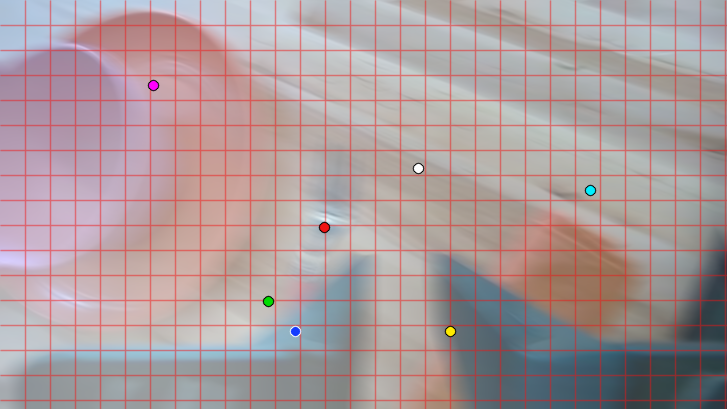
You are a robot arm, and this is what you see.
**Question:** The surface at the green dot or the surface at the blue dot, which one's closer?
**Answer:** The surface at the blue dot.

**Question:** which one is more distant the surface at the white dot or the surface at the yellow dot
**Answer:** The surface at the white dot.

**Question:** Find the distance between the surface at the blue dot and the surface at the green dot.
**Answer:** 23.3 cm.

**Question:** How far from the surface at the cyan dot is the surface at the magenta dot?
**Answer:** 35.8 cm.

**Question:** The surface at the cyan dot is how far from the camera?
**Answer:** 24.8 cm.

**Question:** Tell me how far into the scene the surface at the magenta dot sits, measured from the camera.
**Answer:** 32.1 cm.

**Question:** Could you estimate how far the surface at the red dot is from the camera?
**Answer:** 27.7 cm.

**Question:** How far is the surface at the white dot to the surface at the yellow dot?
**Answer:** 19.1 cm.

